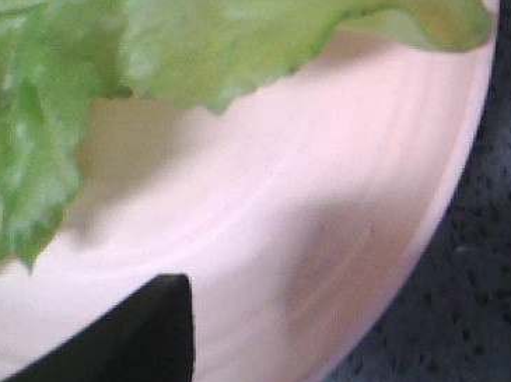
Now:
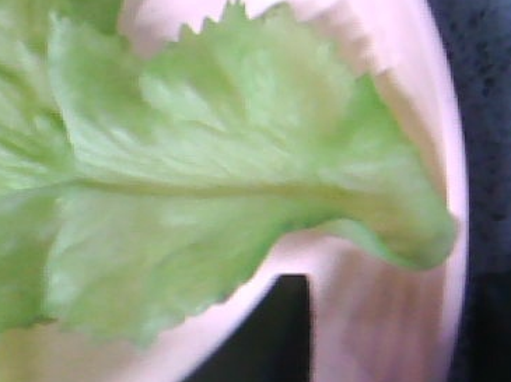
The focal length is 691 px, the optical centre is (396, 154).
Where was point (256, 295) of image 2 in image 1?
[291, 95]
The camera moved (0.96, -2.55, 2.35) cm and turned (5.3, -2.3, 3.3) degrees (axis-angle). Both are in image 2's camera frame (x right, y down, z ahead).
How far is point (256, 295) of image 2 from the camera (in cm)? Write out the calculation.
In image 1: (291, 95)
Lens distortion: small
Without the rotation = (291, 95) rotated by (-5.3, 2.3, -3.3) degrees = (318, 164)
Disparity in y = 164 - 295 = -131 px
Pixels from centre = 164 - 154 = 10 px
Depth = (focal length * move down - pixels from centre * move ahead) / disparity = (691 * (-2.55) - 10 * 2.35) / (-131) = (-1762.05 - 23.5) / (-131) = -1785.55 / (-131) = 13.6 cm
